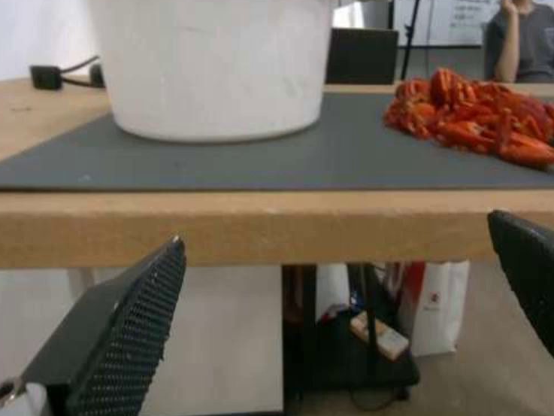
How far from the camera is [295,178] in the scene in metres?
0.20

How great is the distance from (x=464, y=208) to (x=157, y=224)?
0.488ft

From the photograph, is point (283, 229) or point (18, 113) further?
point (18, 113)

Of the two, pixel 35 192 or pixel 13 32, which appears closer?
pixel 35 192

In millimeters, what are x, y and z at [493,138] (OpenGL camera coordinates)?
(157, 38, -252)

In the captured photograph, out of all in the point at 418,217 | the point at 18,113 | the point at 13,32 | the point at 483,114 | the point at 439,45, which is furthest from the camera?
the point at 439,45

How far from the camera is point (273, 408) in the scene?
41.32 inches

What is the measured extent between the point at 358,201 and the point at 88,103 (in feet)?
1.22

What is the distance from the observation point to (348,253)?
18.0 centimetres

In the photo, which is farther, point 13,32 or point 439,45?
point 439,45

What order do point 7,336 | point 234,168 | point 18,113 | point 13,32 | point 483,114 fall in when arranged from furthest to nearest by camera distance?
1. point 7,336
2. point 13,32
3. point 18,113
4. point 483,114
5. point 234,168

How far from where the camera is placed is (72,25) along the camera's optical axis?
758 millimetres

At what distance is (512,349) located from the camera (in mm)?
1257

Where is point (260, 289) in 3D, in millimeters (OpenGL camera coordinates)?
(-40, -160, -952)

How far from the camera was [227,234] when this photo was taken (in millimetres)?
176

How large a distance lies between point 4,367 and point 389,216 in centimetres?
116.5

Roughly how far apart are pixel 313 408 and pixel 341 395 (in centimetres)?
10.1

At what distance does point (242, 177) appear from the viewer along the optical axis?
20.8 centimetres

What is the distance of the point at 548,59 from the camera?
2.03m

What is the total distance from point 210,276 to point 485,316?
44.36 inches

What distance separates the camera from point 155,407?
105.2 centimetres

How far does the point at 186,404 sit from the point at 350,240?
1.00 meters

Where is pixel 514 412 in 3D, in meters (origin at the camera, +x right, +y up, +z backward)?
(0.717, -0.464, -1.047)
